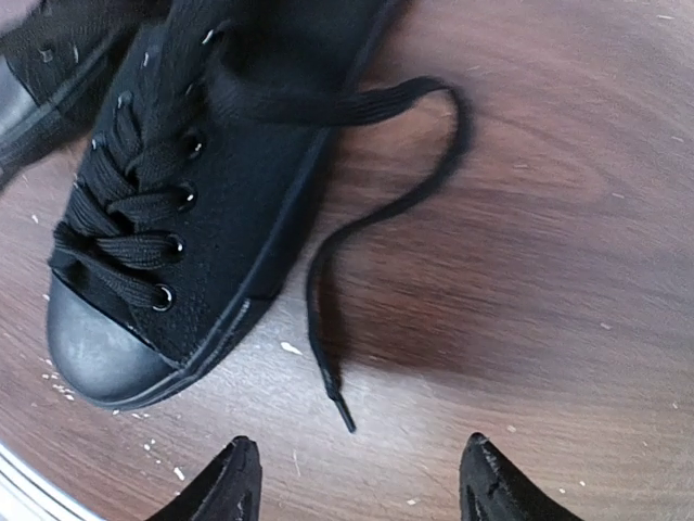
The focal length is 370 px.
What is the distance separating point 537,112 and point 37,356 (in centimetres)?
29.5

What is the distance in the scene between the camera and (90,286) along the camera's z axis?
10.4 cm

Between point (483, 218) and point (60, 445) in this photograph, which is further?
point (60, 445)

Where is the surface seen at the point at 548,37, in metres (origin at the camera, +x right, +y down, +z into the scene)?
(0.084, -0.095, 0.123)

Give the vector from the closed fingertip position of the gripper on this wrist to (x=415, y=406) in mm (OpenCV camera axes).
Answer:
(24, 7, 50)

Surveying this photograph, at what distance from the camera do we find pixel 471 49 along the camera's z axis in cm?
12.7

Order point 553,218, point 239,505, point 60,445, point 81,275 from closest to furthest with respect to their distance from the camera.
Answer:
point 239,505
point 81,275
point 553,218
point 60,445

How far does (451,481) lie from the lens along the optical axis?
144 mm

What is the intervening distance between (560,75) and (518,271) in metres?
0.085

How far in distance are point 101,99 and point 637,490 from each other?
34.2 centimetres

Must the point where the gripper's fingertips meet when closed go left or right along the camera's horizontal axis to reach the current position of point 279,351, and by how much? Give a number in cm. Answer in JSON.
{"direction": "left", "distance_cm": 3.2}

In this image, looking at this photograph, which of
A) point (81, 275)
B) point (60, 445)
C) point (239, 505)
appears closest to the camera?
point (239, 505)

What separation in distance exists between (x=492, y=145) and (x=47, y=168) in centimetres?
22.4

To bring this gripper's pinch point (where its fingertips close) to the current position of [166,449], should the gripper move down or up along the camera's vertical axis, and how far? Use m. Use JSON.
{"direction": "down", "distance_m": 0.045}

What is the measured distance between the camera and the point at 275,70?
9.9 centimetres

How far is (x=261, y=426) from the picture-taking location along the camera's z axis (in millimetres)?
150

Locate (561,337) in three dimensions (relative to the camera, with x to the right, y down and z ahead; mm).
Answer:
(87, 33, 134)

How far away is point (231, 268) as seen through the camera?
0.366ft

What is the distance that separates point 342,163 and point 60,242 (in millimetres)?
109

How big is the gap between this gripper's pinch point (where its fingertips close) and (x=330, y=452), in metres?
0.065

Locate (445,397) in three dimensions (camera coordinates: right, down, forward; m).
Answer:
(0.038, 0.057, 0.141)

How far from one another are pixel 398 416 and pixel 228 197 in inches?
4.26

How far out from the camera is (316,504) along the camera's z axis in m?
0.152

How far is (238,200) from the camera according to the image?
0.346ft

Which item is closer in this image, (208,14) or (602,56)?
(208,14)

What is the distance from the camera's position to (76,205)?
9.8 cm

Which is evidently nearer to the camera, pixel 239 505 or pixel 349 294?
pixel 239 505
